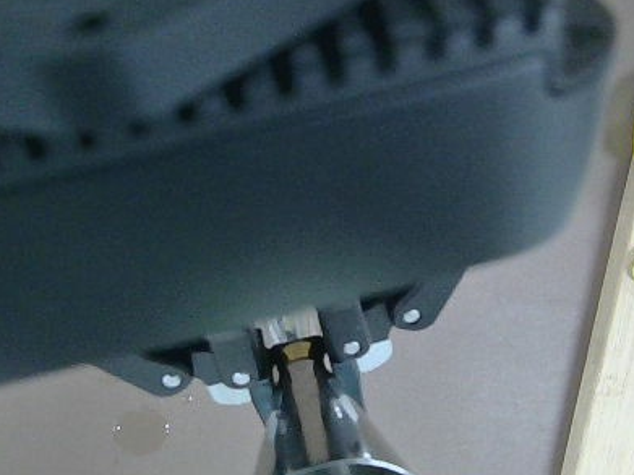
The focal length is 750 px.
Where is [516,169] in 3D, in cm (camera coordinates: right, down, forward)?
(1.9, -0.7, 7.2)

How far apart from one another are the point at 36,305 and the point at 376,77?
0.04 meters

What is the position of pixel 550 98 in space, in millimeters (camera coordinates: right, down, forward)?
(21, -13, 68)

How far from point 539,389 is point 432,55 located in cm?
43.3

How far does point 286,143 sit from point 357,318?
0.14 metres

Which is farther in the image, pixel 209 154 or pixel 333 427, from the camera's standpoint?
pixel 333 427

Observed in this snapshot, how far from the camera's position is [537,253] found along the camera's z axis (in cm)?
45.1

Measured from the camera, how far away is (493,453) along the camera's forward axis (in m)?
0.46

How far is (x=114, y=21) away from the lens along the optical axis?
0.212 feet

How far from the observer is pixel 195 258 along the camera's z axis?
75 mm

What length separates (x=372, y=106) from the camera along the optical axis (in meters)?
0.07

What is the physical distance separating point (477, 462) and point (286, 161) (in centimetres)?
43.4

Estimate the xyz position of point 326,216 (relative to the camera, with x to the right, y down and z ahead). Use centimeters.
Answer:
(0.1, -0.2, 7.4)

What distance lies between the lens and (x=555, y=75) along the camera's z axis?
6.7 centimetres

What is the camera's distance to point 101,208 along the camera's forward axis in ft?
0.23

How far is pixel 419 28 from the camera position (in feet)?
0.22

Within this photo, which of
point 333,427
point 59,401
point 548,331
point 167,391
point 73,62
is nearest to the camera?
point 73,62

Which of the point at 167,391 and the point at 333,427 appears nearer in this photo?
the point at 333,427

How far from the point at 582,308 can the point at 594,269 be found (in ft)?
0.08

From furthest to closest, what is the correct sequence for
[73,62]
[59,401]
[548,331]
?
1. [548,331]
2. [59,401]
3. [73,62]

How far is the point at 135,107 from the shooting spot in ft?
0.21

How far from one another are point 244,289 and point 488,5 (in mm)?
36

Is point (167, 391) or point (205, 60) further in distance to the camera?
point (167, 391)
